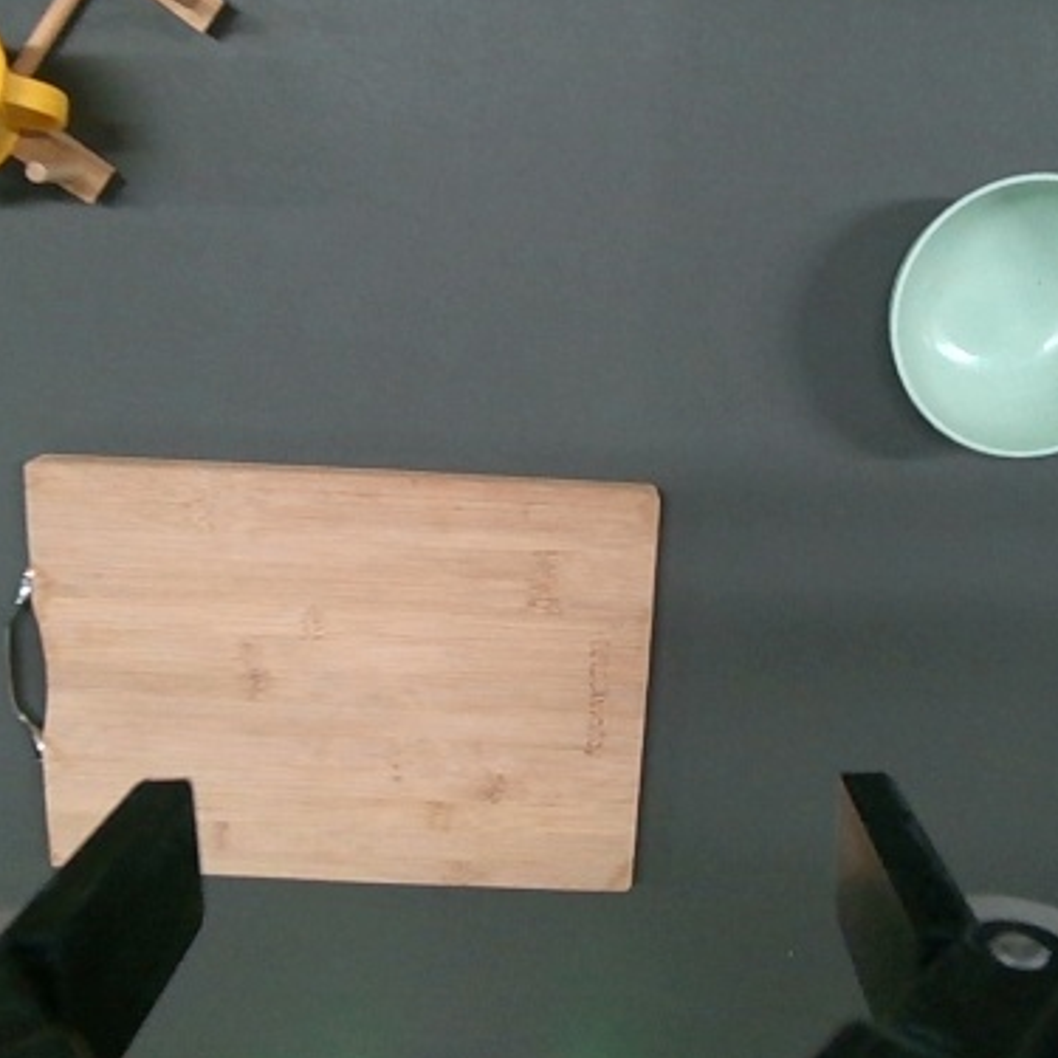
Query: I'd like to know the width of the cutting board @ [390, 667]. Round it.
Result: roughly 33 cm
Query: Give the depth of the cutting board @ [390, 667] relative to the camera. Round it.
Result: roughly 59 cm
